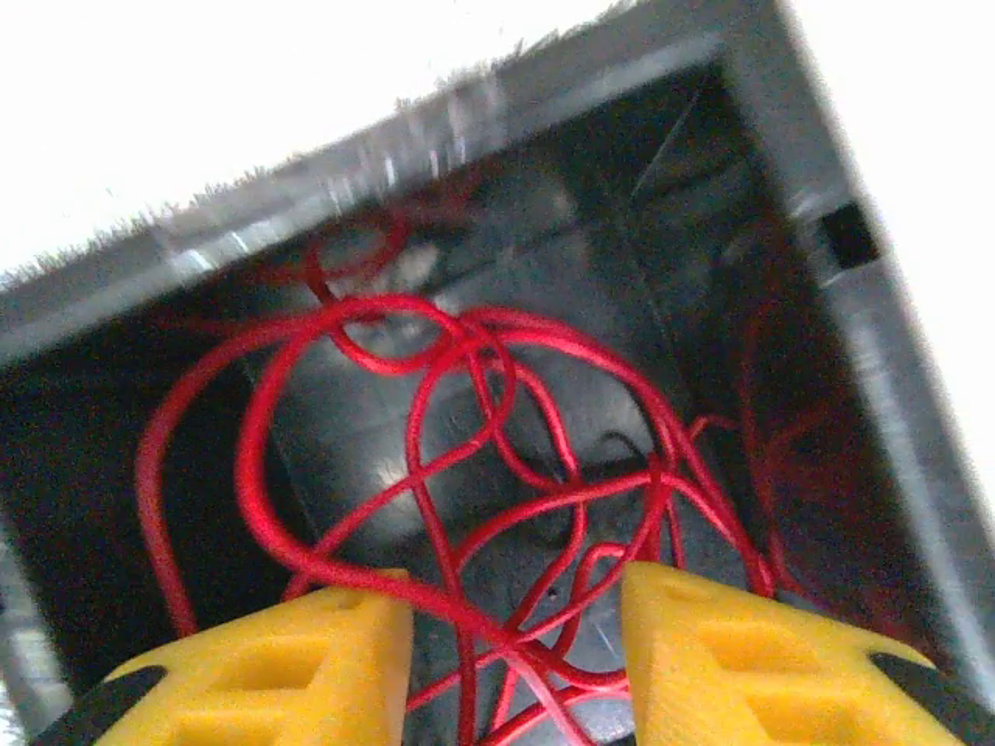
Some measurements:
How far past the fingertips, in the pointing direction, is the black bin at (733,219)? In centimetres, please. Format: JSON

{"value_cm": 1.5}

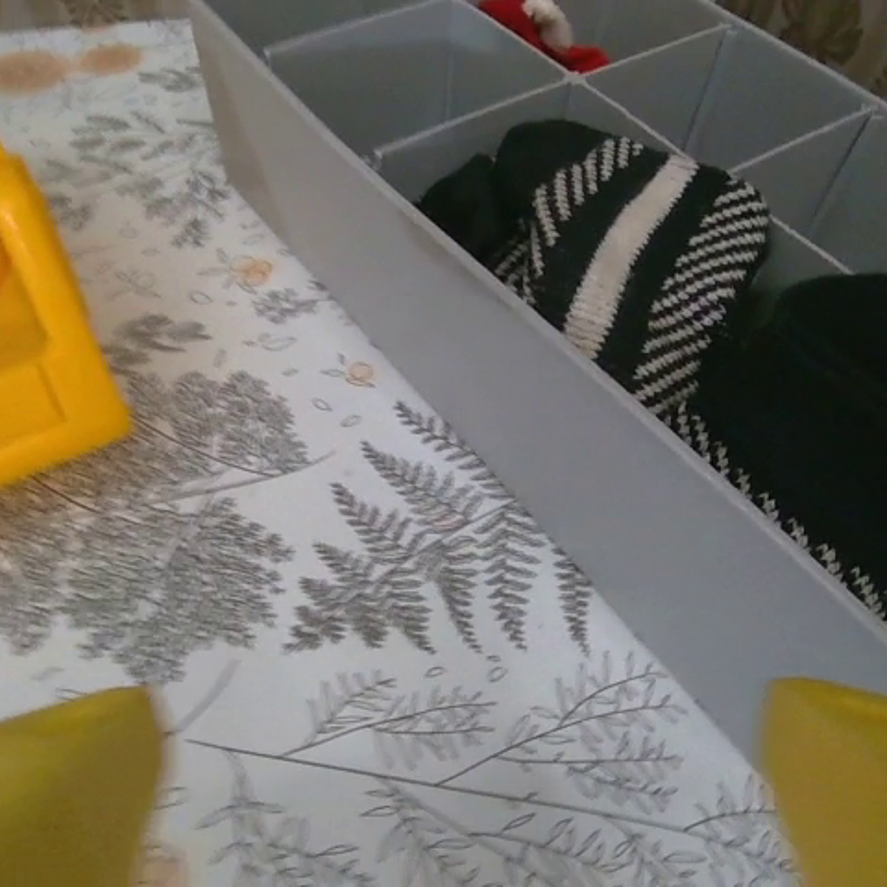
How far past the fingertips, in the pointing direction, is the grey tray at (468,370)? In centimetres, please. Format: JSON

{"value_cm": 12.3}

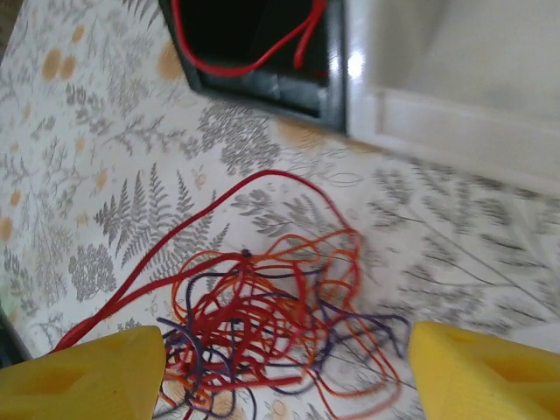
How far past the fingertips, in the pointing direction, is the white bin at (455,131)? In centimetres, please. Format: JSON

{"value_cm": 6.7}

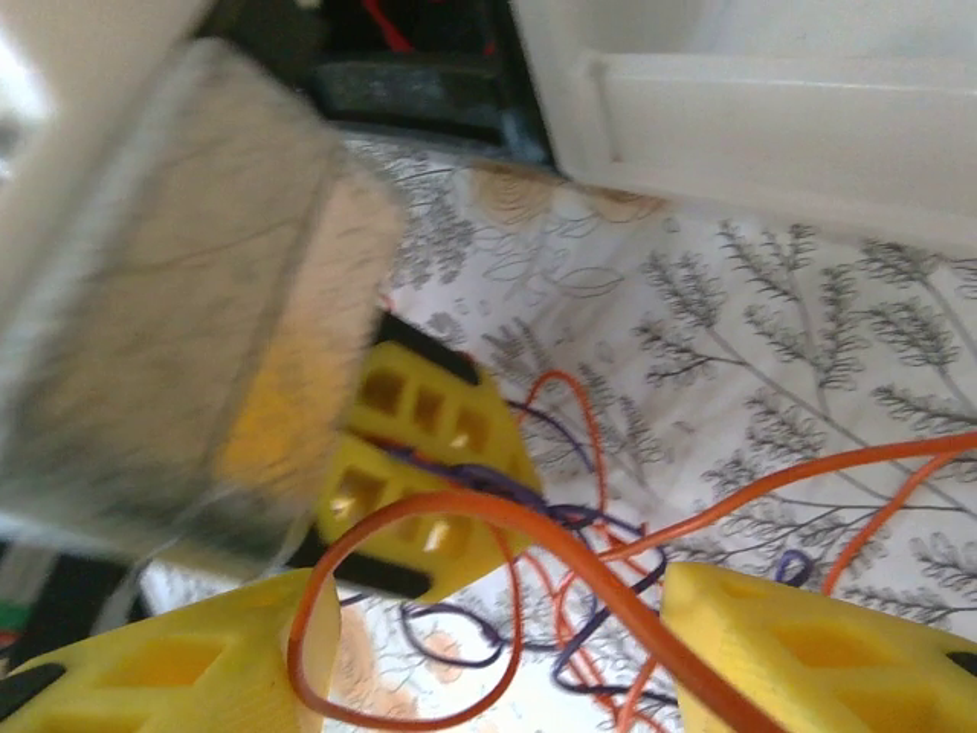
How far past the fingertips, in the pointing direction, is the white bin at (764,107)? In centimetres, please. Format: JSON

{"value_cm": 3.5}

